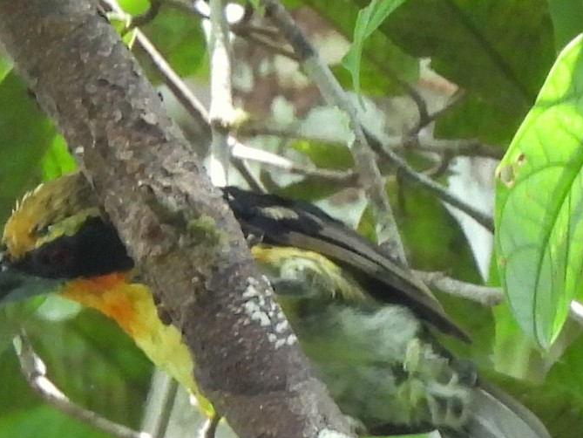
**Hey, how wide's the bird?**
Something like 0.063 m.

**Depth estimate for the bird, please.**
The depth is 0.500 m.

